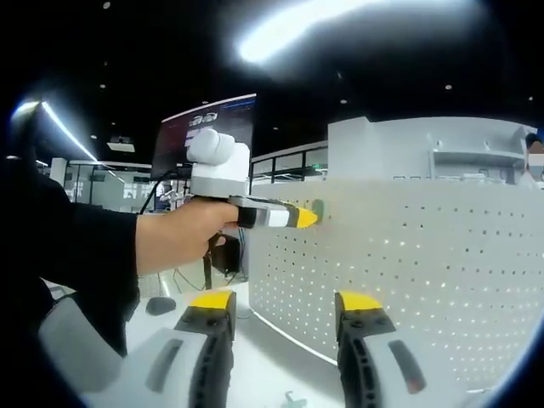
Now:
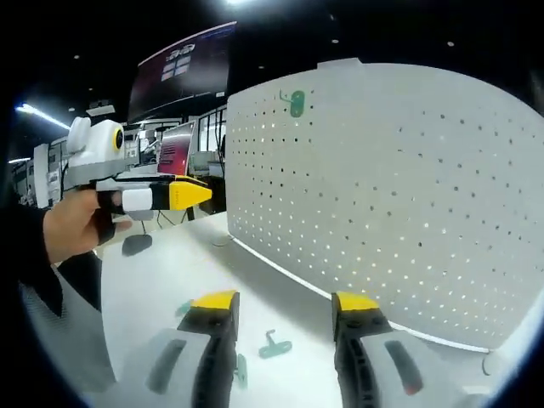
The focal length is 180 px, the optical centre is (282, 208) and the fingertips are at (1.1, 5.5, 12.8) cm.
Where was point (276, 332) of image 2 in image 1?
[294, 393]
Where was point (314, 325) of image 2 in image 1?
[329, 388]
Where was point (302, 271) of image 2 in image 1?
[318, 340]
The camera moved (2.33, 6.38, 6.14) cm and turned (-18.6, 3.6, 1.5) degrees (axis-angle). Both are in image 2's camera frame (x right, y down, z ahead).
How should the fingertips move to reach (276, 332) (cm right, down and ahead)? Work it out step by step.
In image 1: (294, 393)
Lens distortion: too large to triangulate
Estimated depth: about 21.7 cm
Right of the camera: about -0.9 cm
Down from the camera: about 18.0 cm
From the fingertips = (right, down, depth) - fingertips = (-0.9, 18.0, 21.7) - (1.1, 5.5, 12.8) = (-2.0, 12.5, 8.9) cm
Between the fingers? no
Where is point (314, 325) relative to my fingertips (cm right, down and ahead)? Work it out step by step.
In image 1: (329, 388)
Lens distortion: too large to triangulate
Estimated depth: about 23.0 cm
Right of the camera: about 4.9 cm
Down from the camera: about 17.7 cm
From the fingertips = (right, down, depth) - fingertips = (4.9, 17.7, 23.0) - (1.1, 5.5, 12.8) = (3.8, 12.2, 10.2) cm
Between the fingers? no
